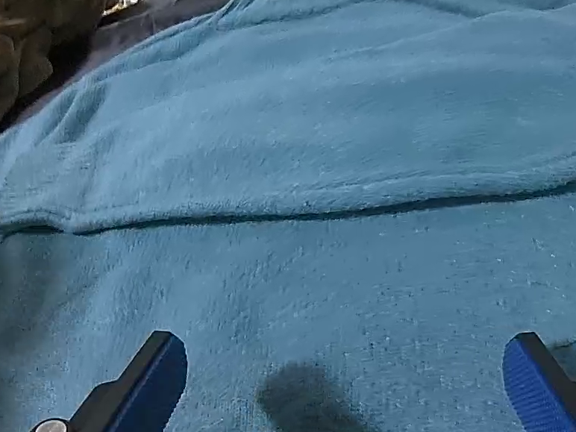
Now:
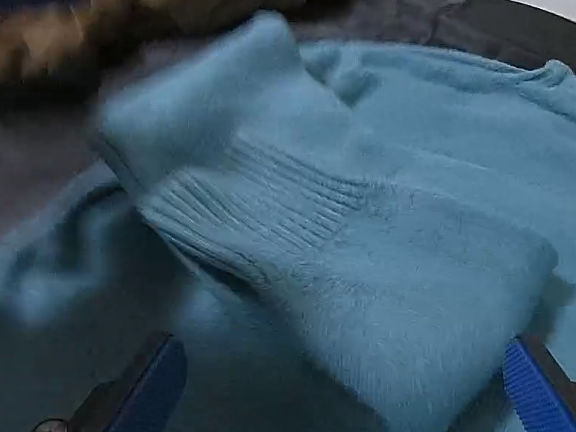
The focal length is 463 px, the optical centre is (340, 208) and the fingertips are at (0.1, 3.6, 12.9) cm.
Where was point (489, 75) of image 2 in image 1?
[193, 31]
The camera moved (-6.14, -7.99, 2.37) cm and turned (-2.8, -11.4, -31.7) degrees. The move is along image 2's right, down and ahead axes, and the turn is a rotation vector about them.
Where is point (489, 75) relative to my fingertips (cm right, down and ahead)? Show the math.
Same point in image 1: (193, 31)
Lens distortion: too large to triangulate
Depth ~ 29.7 cm
Right of the camera ~ 10.3 cm
Down from the camera ~ -9.1 cm
Offset = (right, down, depth) - fingertips = (10.3, -9.1, 29.7) - (0.1, 3.6, 12.9) = (10.2, -12.7, 16.8) cm
If I closed now, would that point be between the fingertips? no
